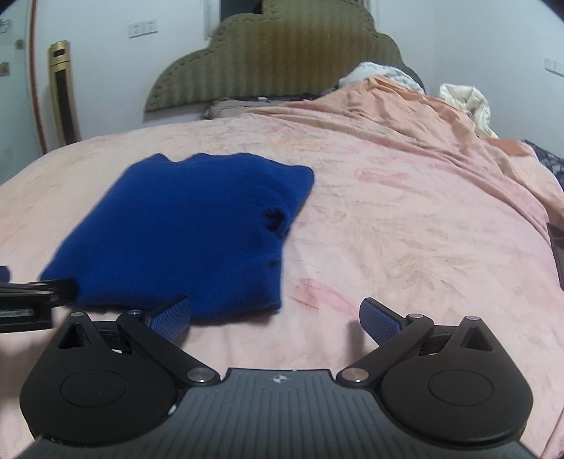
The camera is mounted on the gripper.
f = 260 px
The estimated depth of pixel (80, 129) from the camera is 45 inches.
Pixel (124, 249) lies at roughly 7 inches from the camera.
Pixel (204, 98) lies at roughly 52 inches from the camera.
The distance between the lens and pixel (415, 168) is 15 inches.
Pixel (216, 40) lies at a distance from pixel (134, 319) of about 63 inches.
